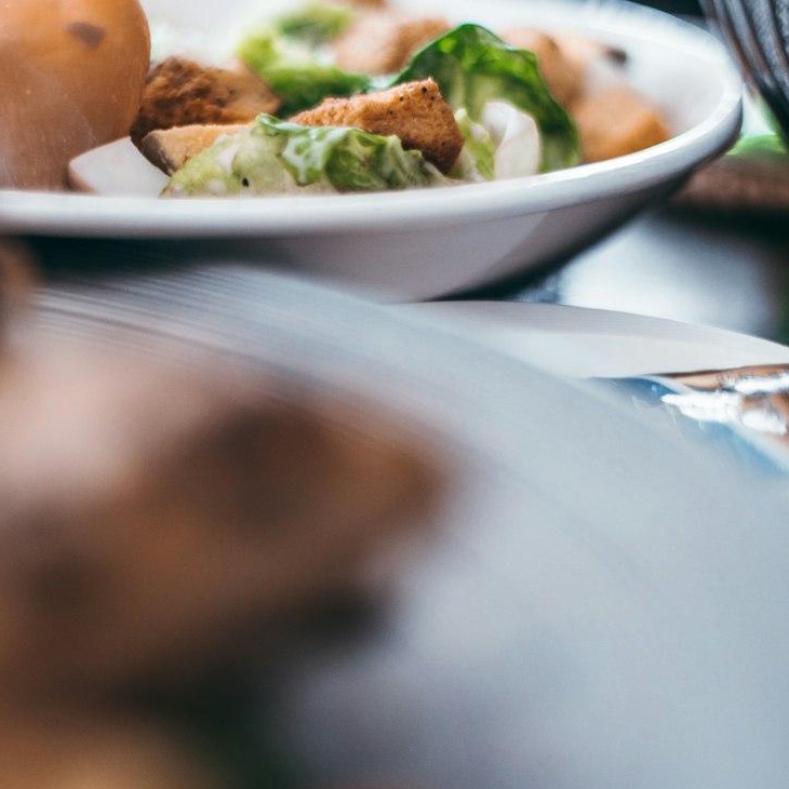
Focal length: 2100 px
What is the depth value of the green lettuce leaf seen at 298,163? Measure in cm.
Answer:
45.2cm
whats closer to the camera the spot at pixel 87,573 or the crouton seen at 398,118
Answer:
the spot at pixel 87,573
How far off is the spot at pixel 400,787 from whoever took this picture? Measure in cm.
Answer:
24.6cm
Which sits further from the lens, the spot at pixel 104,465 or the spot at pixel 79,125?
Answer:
the spot at pixel 79,125
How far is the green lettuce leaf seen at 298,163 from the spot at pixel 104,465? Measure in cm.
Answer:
21.2cm
